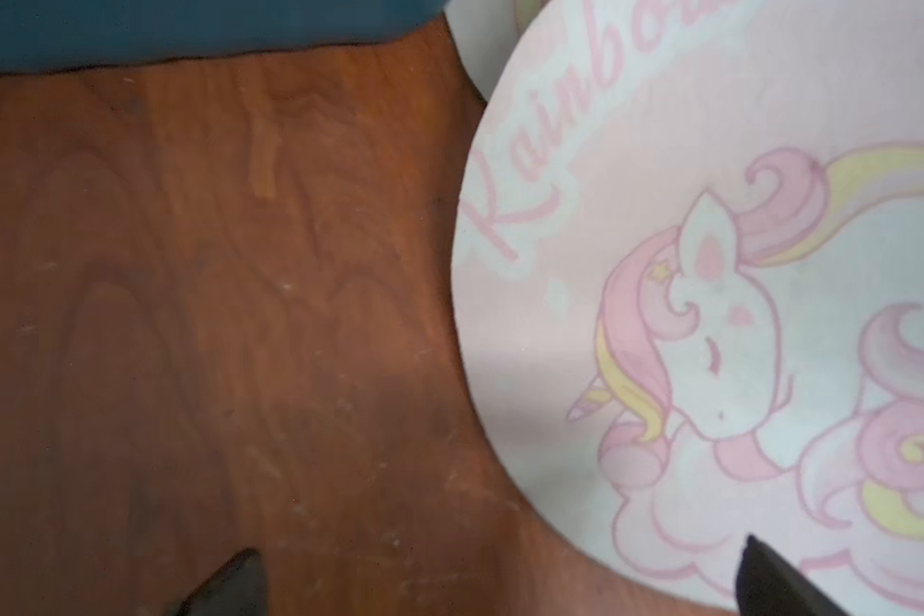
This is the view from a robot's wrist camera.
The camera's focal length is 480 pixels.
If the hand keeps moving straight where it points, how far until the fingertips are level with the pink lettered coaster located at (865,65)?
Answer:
Approximately 78 millimetres.
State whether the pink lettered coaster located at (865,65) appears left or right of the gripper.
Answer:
The pink lettered coaster located at (865,65)? right.
